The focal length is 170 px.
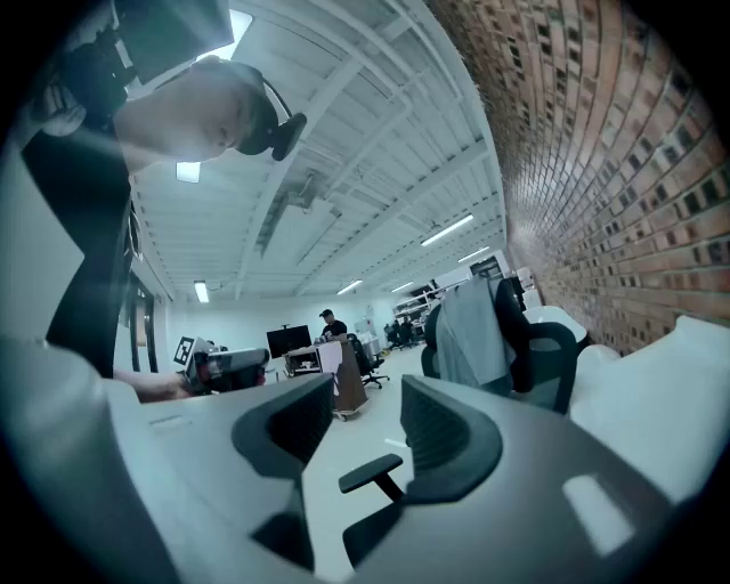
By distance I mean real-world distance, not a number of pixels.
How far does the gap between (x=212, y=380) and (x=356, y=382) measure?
87.25 inches

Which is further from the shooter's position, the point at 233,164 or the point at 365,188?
the point at 365,188

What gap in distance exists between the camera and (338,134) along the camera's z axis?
1.369 m

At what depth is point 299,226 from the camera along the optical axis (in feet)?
7.044

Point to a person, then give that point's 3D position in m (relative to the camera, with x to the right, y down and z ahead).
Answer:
(330, 324), at (-0.601, 0.588, 2.985)

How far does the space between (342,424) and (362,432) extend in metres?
0.374

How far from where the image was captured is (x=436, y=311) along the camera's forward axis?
57.8 cm

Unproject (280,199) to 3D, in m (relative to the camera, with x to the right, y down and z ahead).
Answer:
(-1.093, -1.200, 1.957)

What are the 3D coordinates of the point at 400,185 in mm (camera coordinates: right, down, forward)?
(552, -1596, 2329)

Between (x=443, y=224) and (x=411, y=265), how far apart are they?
145.8cm

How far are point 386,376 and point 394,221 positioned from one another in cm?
308.1

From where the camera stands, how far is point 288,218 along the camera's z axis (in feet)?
6.344

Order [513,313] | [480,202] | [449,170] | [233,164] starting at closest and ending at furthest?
1. [513,313]
2. [233,164]
3. [449,170]
4. [480,202]

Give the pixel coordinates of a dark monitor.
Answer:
[290, 339]

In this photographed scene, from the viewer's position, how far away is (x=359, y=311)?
543.4 cm

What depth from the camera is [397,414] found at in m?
1.834

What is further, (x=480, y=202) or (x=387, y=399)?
(x=480, y=202)

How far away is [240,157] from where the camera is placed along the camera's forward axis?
1245 mm

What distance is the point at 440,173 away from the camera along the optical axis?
2.082 metres
